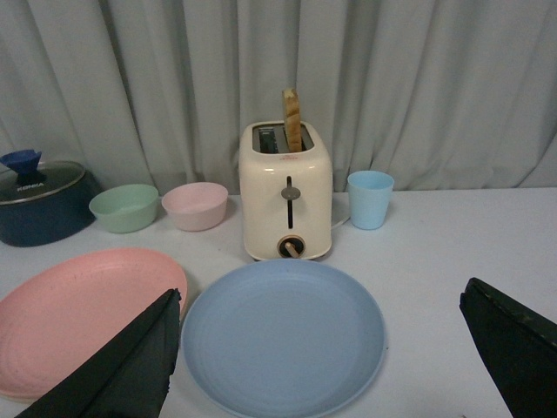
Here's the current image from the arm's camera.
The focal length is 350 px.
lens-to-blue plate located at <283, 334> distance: 40.2cm
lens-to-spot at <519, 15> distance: 52.3cm
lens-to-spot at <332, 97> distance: 57.5cm
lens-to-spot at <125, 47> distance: 55.8cm
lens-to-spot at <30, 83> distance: 57.5cm
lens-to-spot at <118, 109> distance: 60.1cm
